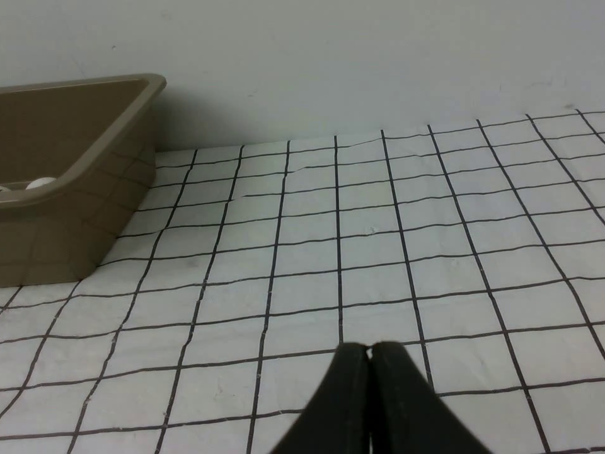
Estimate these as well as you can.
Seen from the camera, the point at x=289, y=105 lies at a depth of 582 mm.
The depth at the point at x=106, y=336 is 385 mm.
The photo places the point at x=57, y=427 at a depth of 326 mm.
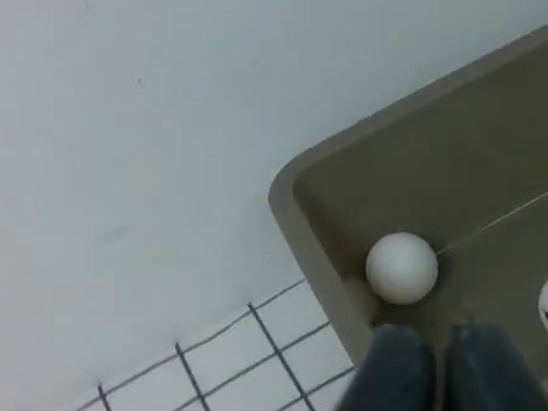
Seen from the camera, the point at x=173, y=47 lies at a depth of 547 mm.
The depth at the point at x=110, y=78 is 544 mm.
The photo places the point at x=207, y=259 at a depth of 631 mm.
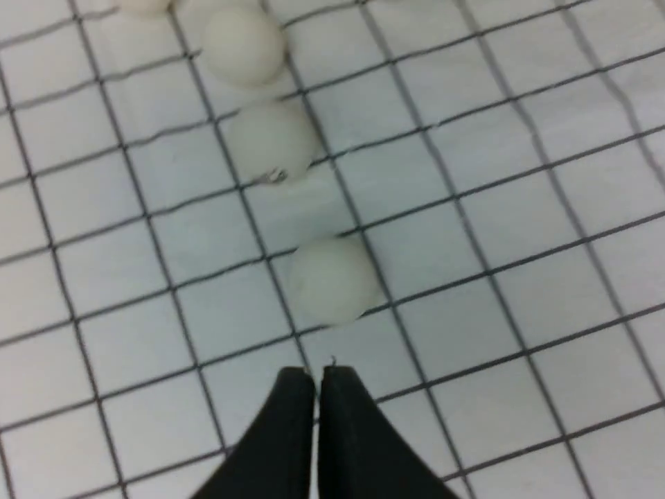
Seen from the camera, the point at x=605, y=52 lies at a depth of 328 mm.
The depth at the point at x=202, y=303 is 290 mm.
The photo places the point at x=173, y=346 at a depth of 285 mm.
